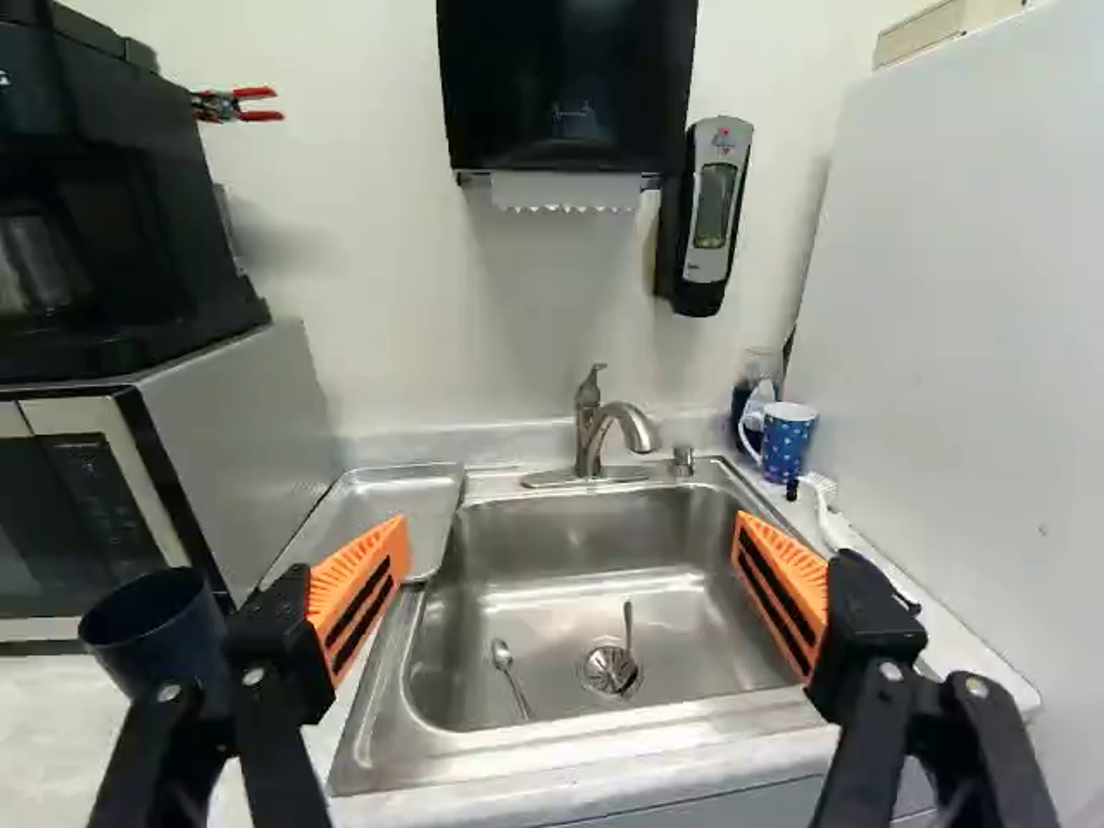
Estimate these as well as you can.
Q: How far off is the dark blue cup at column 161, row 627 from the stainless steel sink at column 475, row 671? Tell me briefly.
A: Approximately 463mm.
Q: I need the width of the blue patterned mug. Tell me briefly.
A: Close to 130mm.
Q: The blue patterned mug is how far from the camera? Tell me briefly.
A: That's 740mm.
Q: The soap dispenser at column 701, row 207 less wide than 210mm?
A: yes
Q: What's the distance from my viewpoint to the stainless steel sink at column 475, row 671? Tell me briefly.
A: The stainless steel sink at column 475, row 671 sits about 674mm away.
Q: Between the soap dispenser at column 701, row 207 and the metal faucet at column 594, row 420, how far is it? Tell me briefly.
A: Looks like 386mm.
